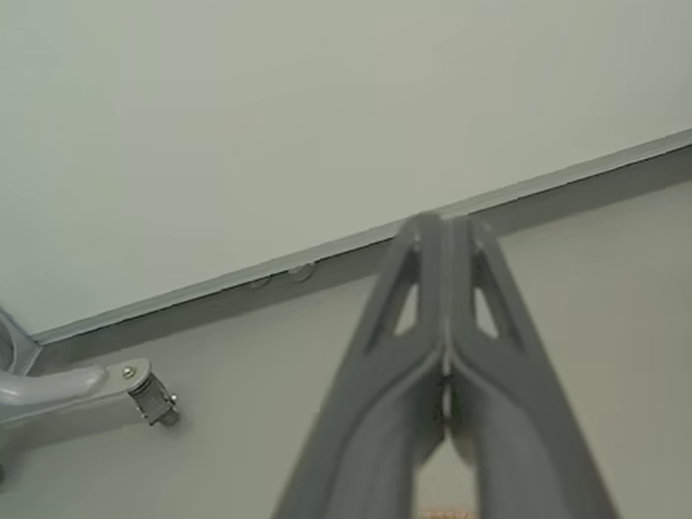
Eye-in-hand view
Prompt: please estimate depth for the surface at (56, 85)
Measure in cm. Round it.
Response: about 81 centimeters

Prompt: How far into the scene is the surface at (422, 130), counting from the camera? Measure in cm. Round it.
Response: about 79 centimeters

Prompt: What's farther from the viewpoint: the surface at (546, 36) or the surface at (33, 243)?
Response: the surface at (33, 243)

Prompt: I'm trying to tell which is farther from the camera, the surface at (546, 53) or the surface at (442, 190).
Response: the surface at (442, 190)

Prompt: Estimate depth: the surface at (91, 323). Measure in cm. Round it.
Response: about 103 centimeters

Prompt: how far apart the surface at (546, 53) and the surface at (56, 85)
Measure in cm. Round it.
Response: about 51 centimeters

